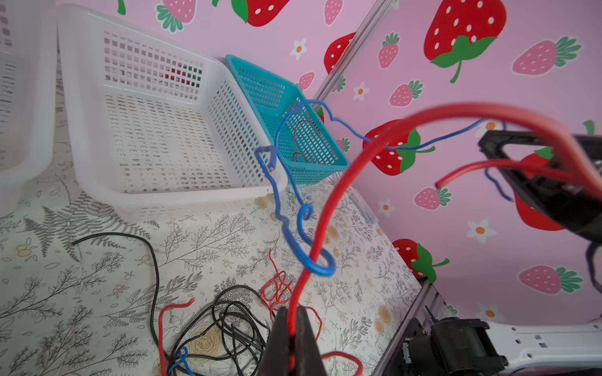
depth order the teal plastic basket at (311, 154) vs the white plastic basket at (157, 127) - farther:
The teal plastic basket.
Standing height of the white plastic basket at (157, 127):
10.9cm.
